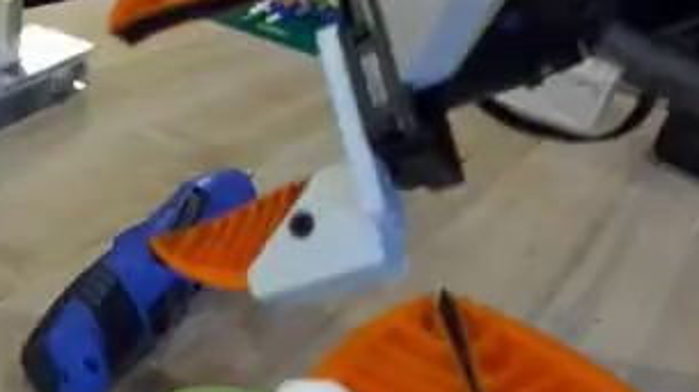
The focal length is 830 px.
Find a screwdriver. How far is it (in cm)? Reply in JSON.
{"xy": [124, 299], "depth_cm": 39.1}
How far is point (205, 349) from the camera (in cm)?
42.9
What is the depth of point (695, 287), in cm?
57.8
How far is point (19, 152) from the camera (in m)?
0.557
